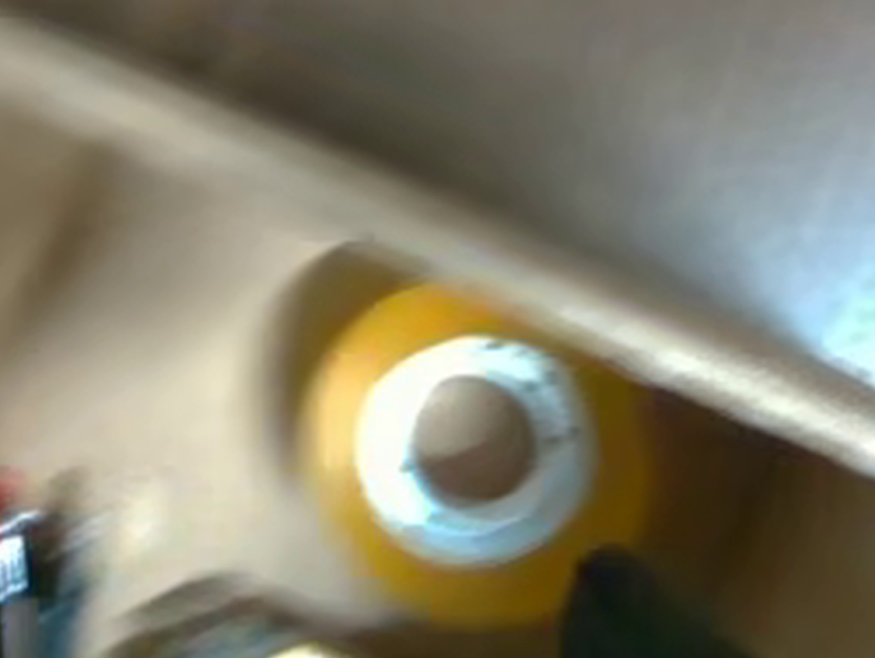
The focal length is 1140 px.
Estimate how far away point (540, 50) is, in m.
0.197
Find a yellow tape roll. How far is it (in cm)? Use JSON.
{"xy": [467, 551], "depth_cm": 19.5}
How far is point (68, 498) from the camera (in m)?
0.209
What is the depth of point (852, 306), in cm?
19.1
